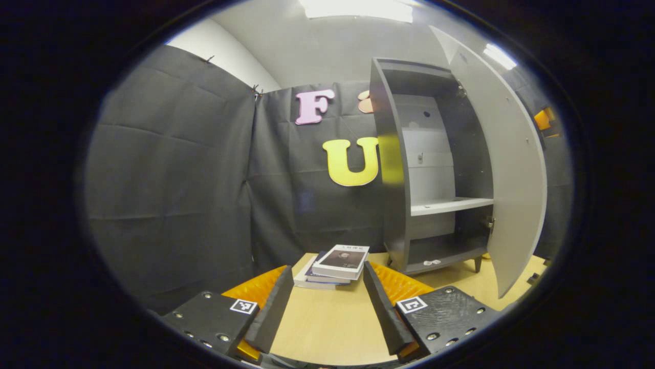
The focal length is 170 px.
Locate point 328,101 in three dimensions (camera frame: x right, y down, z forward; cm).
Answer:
(2.0, -68.3, 102.0)

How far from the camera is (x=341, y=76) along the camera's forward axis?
2.080 meters

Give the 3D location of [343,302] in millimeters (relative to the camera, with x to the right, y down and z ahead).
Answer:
(60, 446, 423)

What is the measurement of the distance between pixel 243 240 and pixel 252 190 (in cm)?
36.0

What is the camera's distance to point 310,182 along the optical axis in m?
0.975

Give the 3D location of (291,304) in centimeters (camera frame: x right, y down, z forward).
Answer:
(-11.7, 45.2, 40.9)

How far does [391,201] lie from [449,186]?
376 mm

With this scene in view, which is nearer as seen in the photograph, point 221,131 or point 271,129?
point 221,131

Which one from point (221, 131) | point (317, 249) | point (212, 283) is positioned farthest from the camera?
point (317, 249)

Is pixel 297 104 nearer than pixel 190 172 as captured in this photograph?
No

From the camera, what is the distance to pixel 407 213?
0.402 meters

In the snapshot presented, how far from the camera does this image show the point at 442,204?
1.515 ft

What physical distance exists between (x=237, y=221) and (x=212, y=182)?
0.294m

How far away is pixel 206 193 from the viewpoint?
65.2 centimetres

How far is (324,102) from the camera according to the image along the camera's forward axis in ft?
3.311

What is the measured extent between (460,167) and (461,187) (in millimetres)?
103

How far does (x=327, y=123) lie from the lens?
100.1 centimetres

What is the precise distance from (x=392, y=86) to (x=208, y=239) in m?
1.237

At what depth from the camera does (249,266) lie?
0.831 meters

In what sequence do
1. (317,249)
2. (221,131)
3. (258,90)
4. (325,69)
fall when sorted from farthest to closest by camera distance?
(325,69) > (258,90) > (317,249) > (221,131)

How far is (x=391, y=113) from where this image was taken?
1.384ft

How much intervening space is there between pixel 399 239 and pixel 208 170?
0.905 metres

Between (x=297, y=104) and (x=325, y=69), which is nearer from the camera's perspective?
(x=297, y=104)
